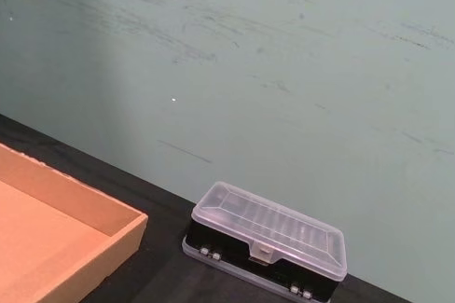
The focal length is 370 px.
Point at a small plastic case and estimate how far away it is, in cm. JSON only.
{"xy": [267, 241], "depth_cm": 34.6}
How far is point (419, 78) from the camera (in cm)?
56.2
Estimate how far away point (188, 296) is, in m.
0.32
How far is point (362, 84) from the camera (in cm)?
59.1
